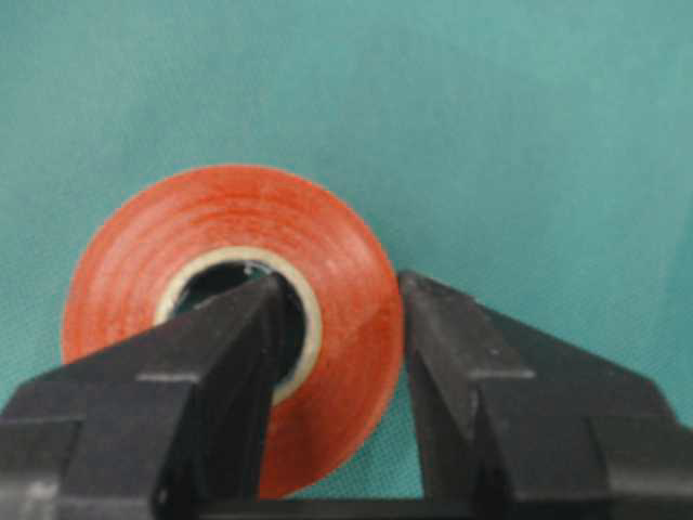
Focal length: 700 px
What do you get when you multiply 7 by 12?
84
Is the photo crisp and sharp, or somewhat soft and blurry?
Somewhat soft and blurry
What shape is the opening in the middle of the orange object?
The opening is round.
Which sits further from the lens, the spot at 580,128 or the spot at 17,484?
It would be the spot at 580,128.
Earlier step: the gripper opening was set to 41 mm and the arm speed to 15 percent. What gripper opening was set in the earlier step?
41 mm
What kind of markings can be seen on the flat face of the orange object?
It has faint concentric rings running around its center.
